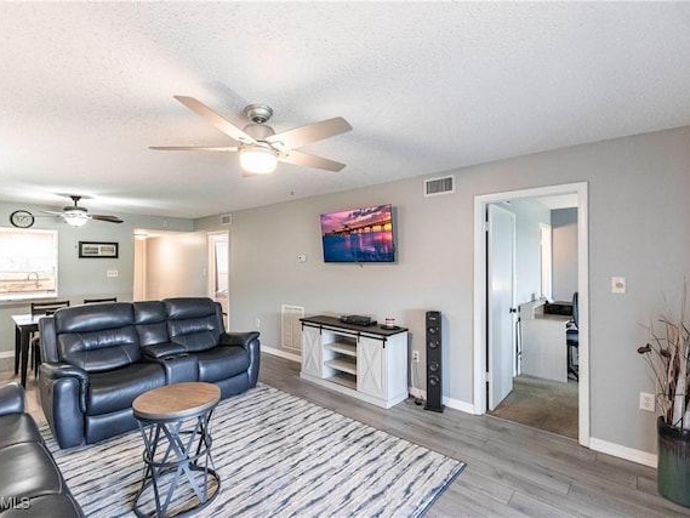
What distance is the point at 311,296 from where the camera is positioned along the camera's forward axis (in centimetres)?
496

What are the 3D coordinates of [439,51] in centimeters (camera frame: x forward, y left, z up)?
(158, -43, 95)

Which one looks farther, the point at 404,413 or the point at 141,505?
the point at 404,413

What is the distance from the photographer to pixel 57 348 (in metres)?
3.06

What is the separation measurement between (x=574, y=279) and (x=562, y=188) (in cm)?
343

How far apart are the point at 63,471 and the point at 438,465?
264cm

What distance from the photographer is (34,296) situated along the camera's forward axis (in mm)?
5545

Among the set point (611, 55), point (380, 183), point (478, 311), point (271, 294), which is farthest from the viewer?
point (271, 294)

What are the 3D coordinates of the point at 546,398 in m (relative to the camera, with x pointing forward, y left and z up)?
(3.84, -2.20, -1.53)

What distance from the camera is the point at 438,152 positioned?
301 cm

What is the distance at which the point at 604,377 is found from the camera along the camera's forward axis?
9.02ft

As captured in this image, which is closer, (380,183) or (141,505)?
(141,505)

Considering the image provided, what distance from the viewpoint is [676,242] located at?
2.48m

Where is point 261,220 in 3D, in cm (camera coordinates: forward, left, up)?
(573, 141, 65)

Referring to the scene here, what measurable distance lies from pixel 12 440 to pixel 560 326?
519 centimetres

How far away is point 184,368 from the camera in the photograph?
3276mm

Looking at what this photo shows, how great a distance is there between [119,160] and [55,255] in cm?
392

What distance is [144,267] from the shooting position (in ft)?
29.1

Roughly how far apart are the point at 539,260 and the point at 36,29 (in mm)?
6017

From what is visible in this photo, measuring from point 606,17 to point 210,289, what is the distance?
667 centimetres

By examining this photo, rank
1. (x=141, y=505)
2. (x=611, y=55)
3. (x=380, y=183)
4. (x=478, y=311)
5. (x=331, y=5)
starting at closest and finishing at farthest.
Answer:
(x=331, y=5), (x=611, y=55), (x=141, y=505), (x=478, y=311), (x=380, y=183)

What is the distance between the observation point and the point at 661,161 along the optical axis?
2.54 meters

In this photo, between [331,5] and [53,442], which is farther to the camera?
[53,442]
